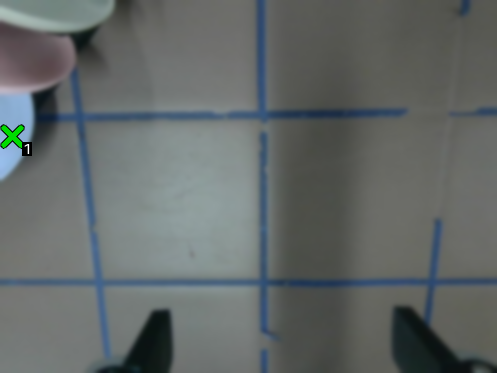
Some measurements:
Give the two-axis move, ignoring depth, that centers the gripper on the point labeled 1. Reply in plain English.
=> Just 312 millimeters left and 89 millimeters up.
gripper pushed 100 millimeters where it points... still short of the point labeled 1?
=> yes
